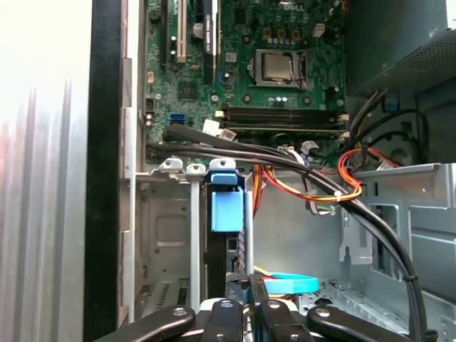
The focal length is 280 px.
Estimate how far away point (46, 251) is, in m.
0.318
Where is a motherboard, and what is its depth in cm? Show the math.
Pixel: (252, 65)
Opposite edges: (146, 67), (344, 74)
Apparent size = sqrt((344 - 146)**2 + (74 - 67)**2) = 198 px
True size ~ 24.4 cm
Distance = focal length * true size / apparent size = 280 * 24.4 / 198 = 34.5 cm
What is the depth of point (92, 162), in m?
0.163
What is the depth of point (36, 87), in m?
0.331
